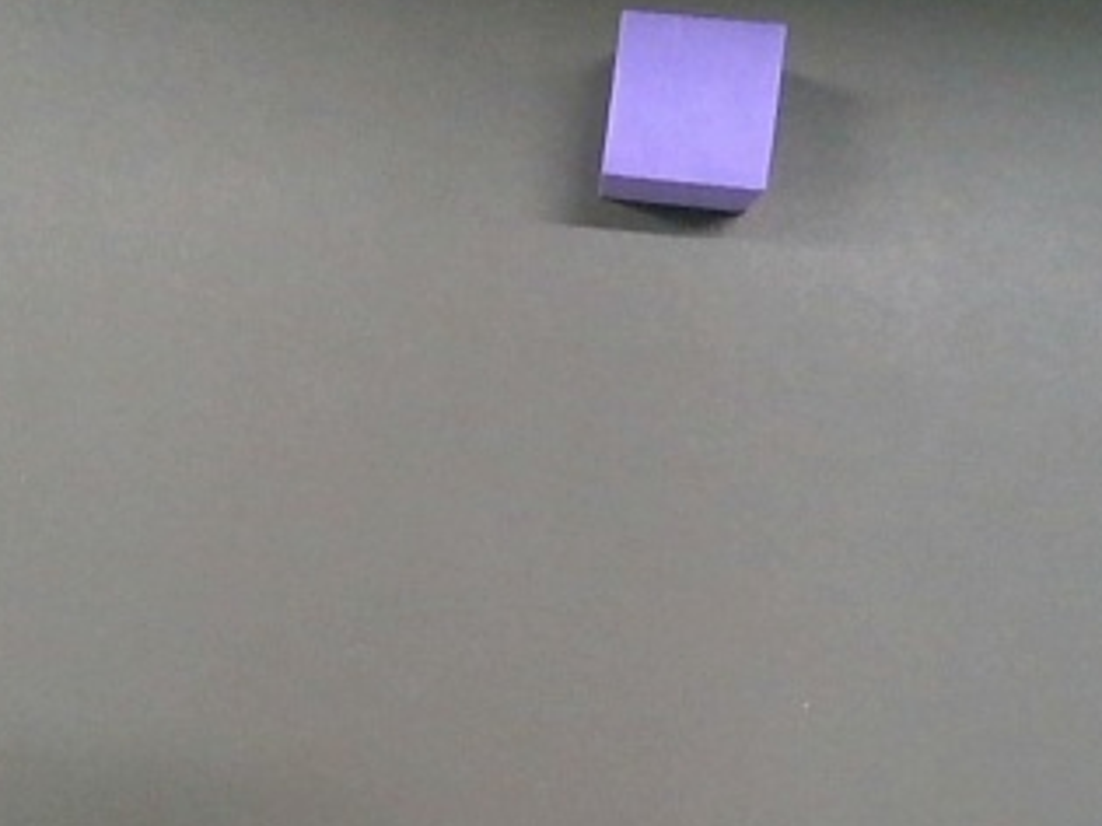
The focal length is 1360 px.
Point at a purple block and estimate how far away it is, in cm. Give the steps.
Pixel: (701, 78)
Edges: (681, 203), (704, 19)
Size in the image = √((704 - 681)² + (203 - 19)²) = 185 px
Physical size ≈ 6.7 cm
Depth = focal length × physical size / size in the image = 1360 × 6.7 / 185 = 49.3 cm
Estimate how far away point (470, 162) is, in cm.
56.7
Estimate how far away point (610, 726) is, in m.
0.59
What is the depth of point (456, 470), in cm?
58.2
